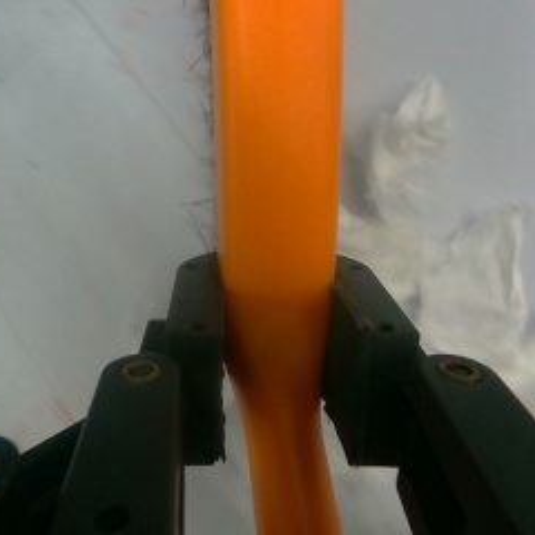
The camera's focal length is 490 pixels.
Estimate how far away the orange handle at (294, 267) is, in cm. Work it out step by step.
Physical size ≈ 2.2 cm
Edge pixels: (219, 267), (335, 267)
Apparent size = 335 − 219 = 116 px
Distance from the camera = focal length × physical size / apparent size = 490 × 2.2 / 116 = 9.3 cm
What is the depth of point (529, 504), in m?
0.048
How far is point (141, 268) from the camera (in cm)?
16.9
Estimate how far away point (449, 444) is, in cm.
6.0
